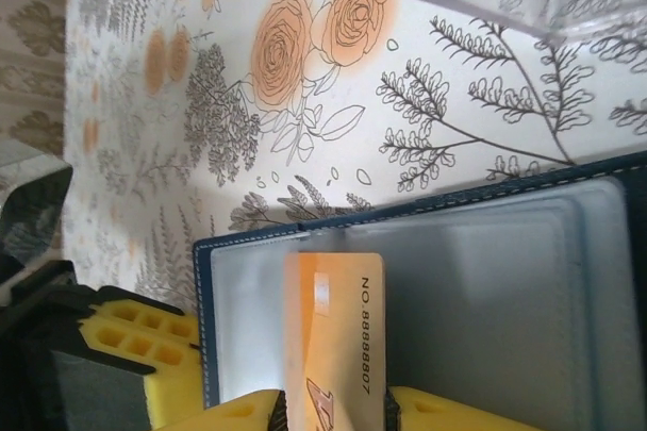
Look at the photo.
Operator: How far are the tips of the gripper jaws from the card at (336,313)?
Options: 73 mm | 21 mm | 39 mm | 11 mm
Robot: 21 mm
